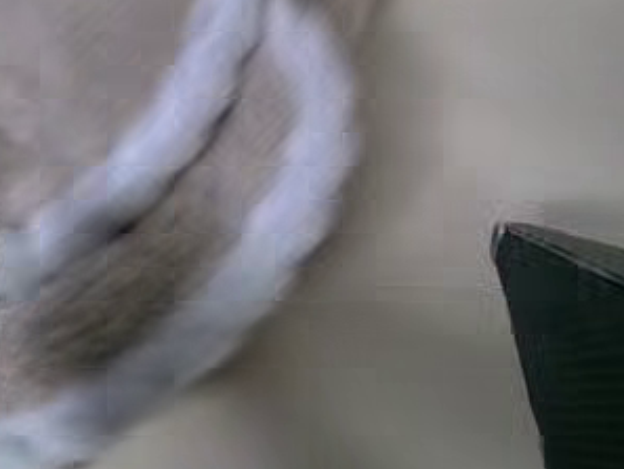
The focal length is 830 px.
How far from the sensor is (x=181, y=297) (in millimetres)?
114

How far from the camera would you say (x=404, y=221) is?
0.11 meters

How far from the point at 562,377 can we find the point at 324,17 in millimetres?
65

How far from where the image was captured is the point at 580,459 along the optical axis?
0.09 metres

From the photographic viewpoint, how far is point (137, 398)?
11.3 centimetres

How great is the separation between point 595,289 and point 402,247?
0.03m

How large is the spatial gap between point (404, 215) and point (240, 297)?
0.080ft

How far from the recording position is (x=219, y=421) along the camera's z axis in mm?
110

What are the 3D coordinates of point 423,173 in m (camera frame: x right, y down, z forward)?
(0.014, -0.008, 0.115)

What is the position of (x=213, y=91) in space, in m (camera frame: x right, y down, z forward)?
(-0.015, -0.022, 0.125)

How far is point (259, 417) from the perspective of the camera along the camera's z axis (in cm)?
11.0

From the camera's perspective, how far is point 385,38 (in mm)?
125

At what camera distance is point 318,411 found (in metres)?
0.11

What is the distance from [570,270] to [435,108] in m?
0.04

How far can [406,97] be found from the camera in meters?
0.12

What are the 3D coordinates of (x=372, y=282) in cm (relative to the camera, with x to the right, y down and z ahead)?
(0.7, 0.6, 11.1)
